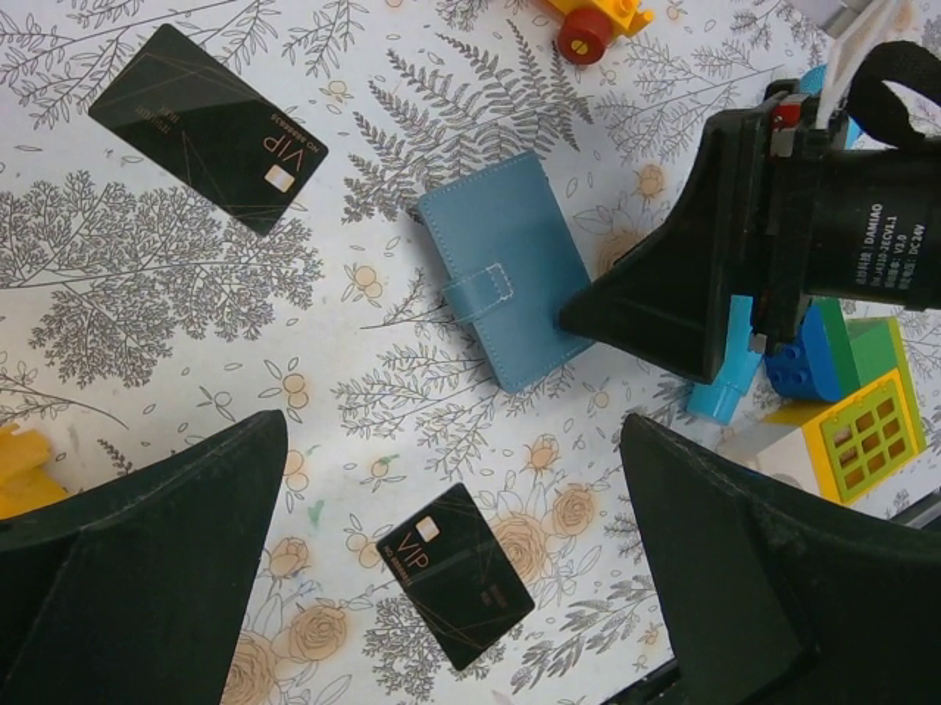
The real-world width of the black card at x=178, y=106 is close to 5.3 cm.
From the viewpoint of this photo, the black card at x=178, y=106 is 24.8 cm away.
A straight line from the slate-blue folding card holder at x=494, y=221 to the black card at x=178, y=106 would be 14.9 cm long.
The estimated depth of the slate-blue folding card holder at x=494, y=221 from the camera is 27.8 cm.
